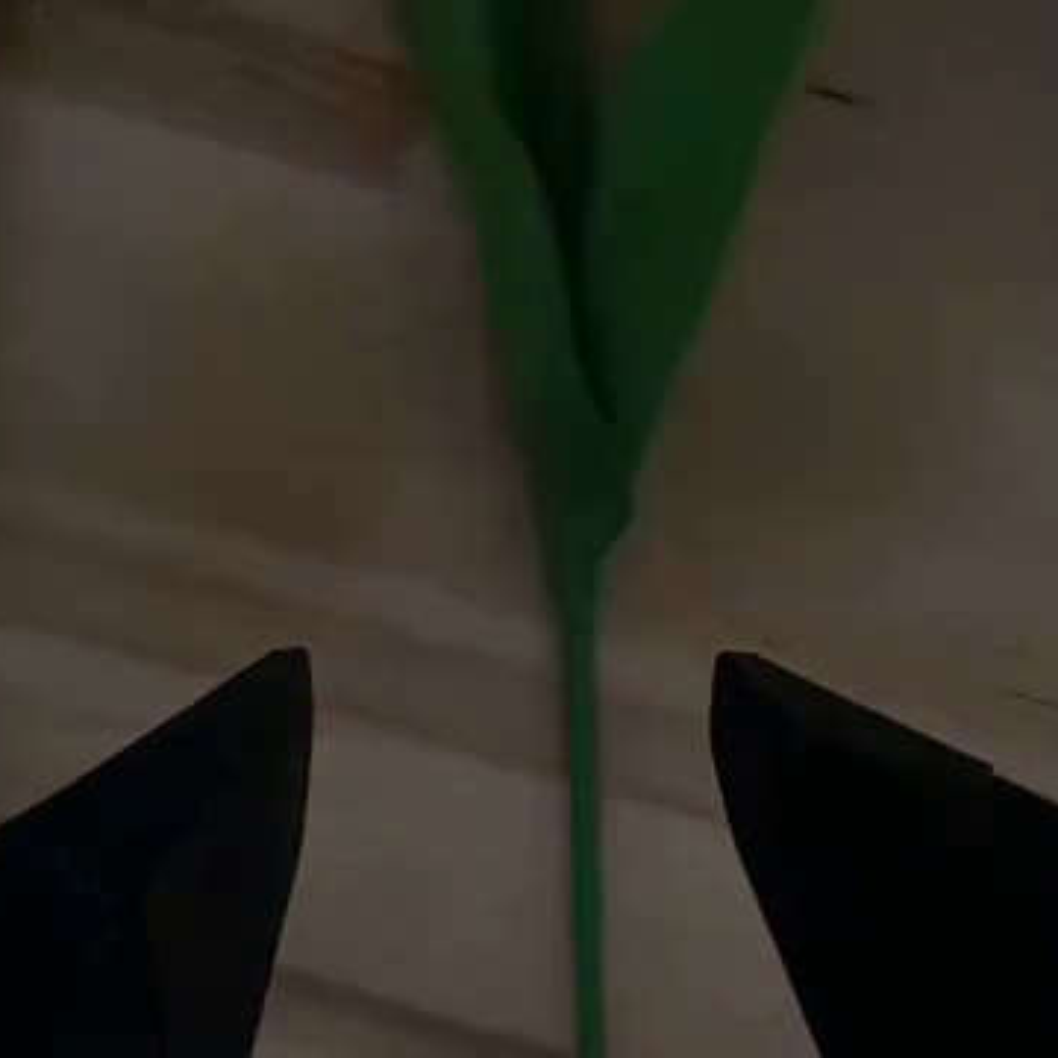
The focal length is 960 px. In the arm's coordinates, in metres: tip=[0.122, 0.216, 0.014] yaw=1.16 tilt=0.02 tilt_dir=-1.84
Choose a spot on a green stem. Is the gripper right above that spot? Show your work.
Green stem: at (580, 736)
Where the gripper would land: (513, 619)
Gap right in the image ~ 0.010 m
Gap up in the image ~ -0.018 m
Image right, in the arm's axes = (cos(yaw), sin(yaw)) = (cos(1.16), sin(1.16)) = (0.399, 0.917)
Image up, in the arm's axes = (-sin(yaw), cos(yaw)) = (-0.917, 0.399)
Move = gap right * image right + gap up * image up = 0.010 * (0.399, 0.917) + (-0.018) * (-0.917, 0.399) = (0.020, 0.002) m
Target = tip + move = (0.122, 0.216) + (0.020, 0.002) = (0.142, 0.218) m
Distance to move = sqrt(0.020**2 + 0.002**2) = 0.02010 m
Lined up (within 0.02 m)? 0.02010 >= 0.02, so no
